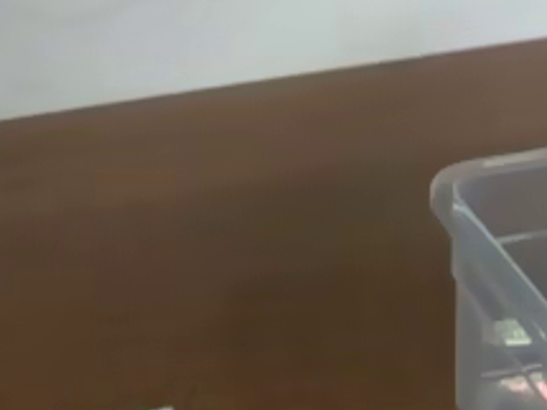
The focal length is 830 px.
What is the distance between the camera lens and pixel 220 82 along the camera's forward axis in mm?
621

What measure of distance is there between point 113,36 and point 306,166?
0.180m

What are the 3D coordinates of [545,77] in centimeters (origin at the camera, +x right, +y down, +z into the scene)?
(18.9, -9.0, 60.5)

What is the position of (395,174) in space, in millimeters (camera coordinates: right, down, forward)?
(70, -18, 499)

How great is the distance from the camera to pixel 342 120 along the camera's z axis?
1.849 ft

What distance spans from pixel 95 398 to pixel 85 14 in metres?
0.316

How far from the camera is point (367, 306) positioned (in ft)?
1.296

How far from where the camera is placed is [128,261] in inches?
17.13

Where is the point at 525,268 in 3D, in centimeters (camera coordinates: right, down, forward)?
(9.3, 2.4, 32.3)

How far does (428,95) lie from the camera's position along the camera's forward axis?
591 millimetres

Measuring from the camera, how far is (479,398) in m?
0.316

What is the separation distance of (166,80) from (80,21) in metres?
0.078

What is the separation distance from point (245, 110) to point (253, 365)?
0.865ft

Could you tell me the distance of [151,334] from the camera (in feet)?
1.258

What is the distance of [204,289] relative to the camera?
41.1 centimetres

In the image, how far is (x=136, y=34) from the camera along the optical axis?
587 millimetres

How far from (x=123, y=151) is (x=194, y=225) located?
4.28 inches
